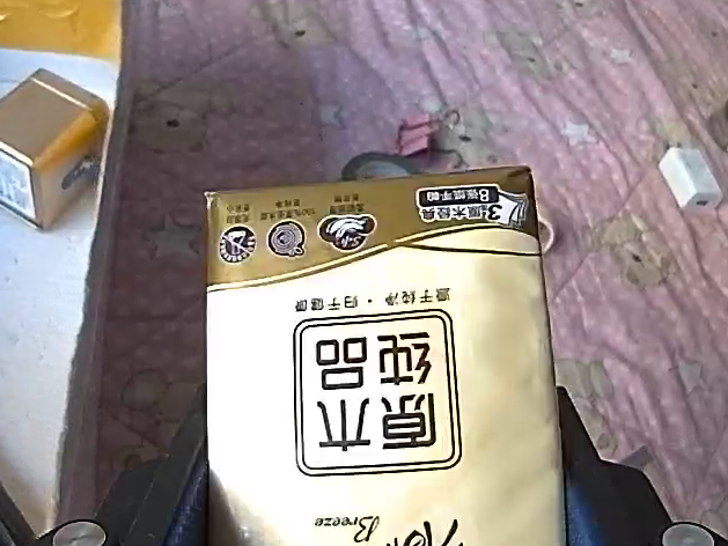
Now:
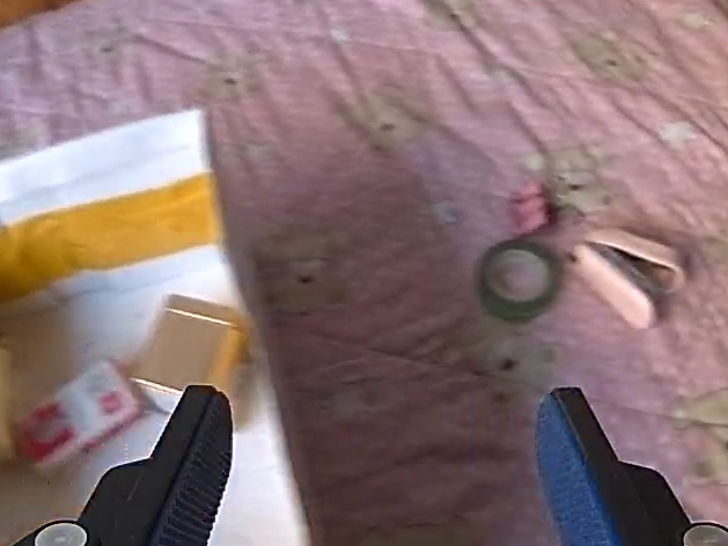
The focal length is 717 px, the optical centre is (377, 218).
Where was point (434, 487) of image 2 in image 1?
hidden
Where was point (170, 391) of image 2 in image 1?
[0, 146]
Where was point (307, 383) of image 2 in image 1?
[138, 211]
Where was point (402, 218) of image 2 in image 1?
[286, 105]
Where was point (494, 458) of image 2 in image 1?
hidden
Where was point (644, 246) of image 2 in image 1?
hidden
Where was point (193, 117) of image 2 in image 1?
out of view
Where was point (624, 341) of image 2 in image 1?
hidden
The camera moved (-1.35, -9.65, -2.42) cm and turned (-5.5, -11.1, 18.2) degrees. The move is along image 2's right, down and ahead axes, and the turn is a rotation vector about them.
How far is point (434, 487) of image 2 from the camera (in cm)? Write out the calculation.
In image 1: hidden, so can't triangulate
Estimated depth ≈ 33.1 cm
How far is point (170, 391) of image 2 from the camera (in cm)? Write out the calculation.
In image 1: (0, 146)
Lens distortion: too large to triangulate
Estimated depth ≈ 32.3 cm
